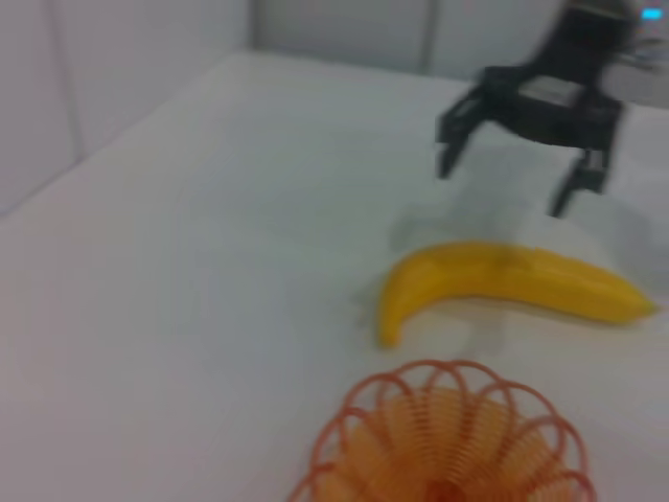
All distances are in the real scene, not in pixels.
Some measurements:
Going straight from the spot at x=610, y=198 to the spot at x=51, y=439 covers 53.6 centimetres.
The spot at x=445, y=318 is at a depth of 48.0 centimetres.
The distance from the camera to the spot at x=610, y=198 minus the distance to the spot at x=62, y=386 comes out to 20.4 centimetres.
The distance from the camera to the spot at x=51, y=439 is 39.4 centimetres.
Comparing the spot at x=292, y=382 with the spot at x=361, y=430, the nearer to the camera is the spot at x=361, y=430.
